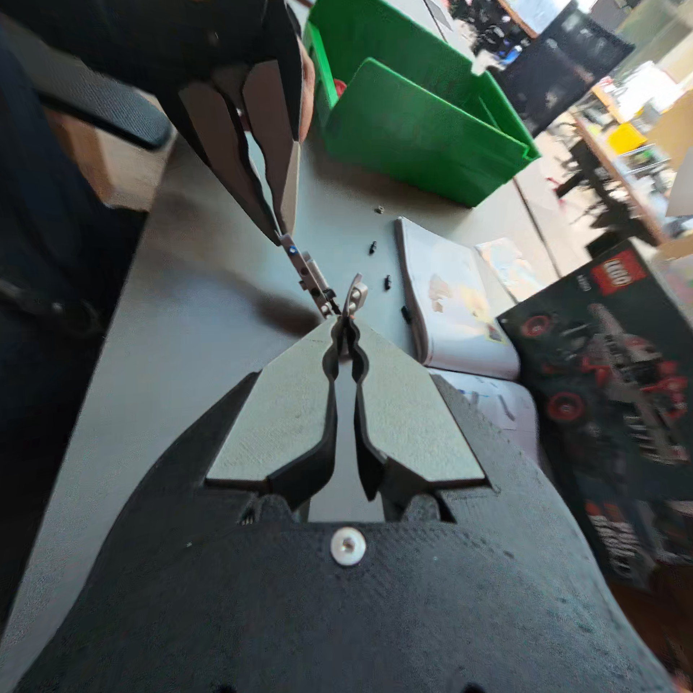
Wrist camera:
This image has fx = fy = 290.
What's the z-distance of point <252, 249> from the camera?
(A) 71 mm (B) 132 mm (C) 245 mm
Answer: C
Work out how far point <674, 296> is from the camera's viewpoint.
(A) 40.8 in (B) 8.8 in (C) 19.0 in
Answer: B
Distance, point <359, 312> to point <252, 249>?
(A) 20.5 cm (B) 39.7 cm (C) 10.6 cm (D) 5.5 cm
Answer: C
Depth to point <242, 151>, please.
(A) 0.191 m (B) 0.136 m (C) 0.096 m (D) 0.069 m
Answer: A
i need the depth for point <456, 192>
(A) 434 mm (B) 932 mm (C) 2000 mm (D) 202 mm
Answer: A
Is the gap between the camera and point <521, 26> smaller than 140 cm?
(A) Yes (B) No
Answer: B
